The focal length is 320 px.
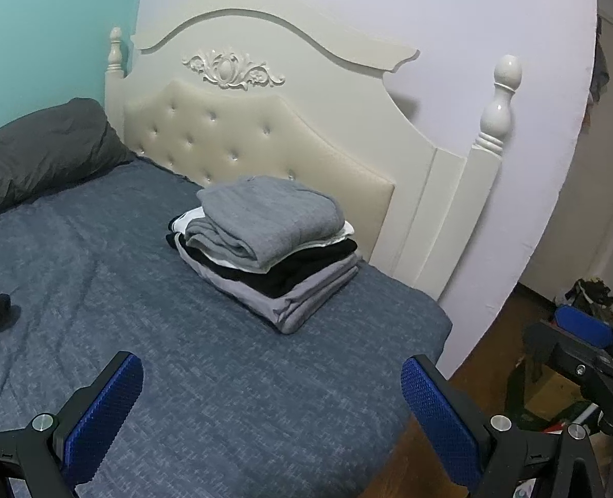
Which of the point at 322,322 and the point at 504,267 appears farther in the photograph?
the point at 504,267

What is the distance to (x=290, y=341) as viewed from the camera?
0.542 m

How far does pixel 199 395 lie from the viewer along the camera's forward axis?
1.390 ft

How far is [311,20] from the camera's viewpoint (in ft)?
1.951

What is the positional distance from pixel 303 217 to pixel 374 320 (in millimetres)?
252

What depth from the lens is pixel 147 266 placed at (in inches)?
25.62

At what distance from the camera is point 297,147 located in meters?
0.752

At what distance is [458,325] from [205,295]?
67.0 centimetres

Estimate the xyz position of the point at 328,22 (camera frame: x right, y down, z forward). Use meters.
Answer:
(0.063, -0.504, 0.581)

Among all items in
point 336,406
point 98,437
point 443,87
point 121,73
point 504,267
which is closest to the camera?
point 98,437

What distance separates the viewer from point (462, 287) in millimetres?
761

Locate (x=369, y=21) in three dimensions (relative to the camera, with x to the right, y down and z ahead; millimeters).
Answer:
(169, -552, 621)

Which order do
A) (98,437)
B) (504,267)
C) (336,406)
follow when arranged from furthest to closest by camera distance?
(504,267) → (336,406) → (98,437)

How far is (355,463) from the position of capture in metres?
0.373

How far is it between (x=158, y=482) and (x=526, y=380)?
1.354 meters

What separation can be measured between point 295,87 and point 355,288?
49.1cm

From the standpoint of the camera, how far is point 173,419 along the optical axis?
379 mm

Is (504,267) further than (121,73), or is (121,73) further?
(121,73)

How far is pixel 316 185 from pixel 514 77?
0.526 meters

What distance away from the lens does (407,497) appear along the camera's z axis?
2.425 ft

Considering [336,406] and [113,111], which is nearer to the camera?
[336,406]

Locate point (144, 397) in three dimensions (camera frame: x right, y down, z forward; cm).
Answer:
(-24.0, 22.5, 39.9)

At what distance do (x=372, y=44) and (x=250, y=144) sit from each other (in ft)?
1.368
